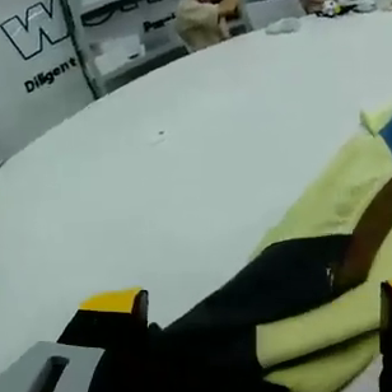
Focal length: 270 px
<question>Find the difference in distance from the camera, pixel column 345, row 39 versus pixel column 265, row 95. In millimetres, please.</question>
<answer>~165 mm.</answer>
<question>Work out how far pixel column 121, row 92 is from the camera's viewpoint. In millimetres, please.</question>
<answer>~844 mm.</answer>
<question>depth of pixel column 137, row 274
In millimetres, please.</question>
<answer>~233 mm.</answer>
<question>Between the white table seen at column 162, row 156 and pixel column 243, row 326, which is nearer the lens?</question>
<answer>Pixel column 243, row 326.</answer>
